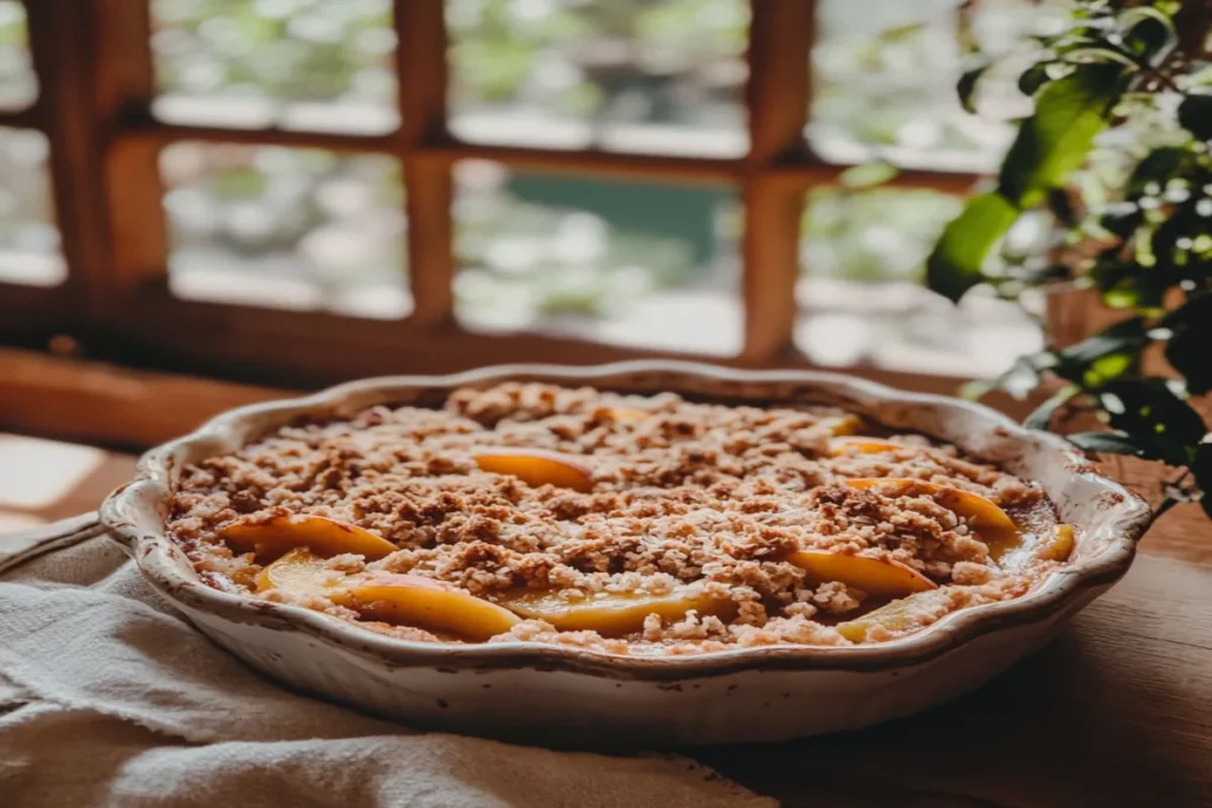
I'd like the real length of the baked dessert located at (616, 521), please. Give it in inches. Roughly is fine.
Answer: 10 in
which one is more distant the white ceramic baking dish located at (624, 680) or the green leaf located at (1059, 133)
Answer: The green leaf
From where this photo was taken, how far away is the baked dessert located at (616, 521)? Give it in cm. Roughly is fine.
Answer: 53 cm
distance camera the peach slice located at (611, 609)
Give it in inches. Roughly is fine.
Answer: 19 in
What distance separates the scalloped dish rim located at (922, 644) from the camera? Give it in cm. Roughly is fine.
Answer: 44 cm
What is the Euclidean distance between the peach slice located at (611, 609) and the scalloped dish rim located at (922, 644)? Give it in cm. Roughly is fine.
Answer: 8 cm
